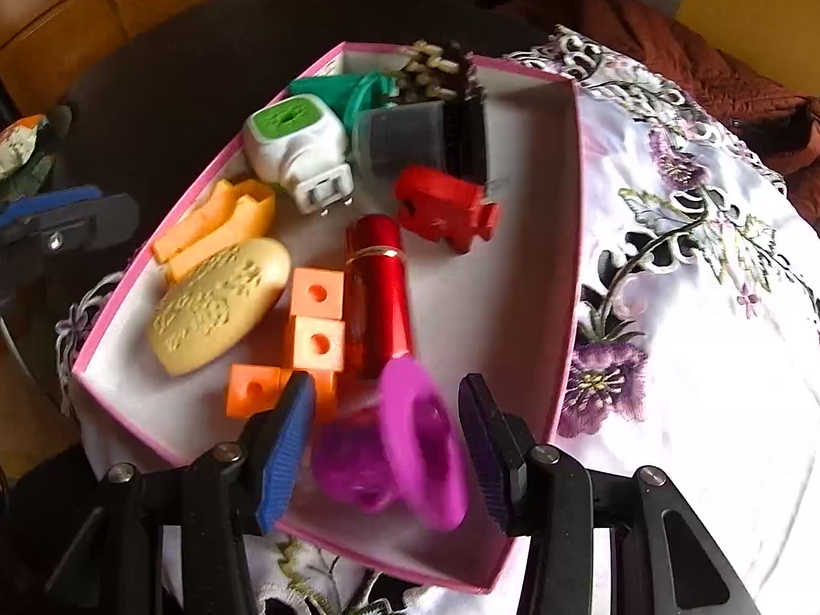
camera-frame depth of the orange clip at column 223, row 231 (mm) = 162
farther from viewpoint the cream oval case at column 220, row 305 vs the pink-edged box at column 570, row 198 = pink-edged box
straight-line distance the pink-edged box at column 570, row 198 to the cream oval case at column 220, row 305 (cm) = 17.0
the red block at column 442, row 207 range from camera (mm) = 158
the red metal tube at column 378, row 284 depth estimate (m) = 0.140
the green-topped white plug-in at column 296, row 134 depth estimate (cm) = 16.9
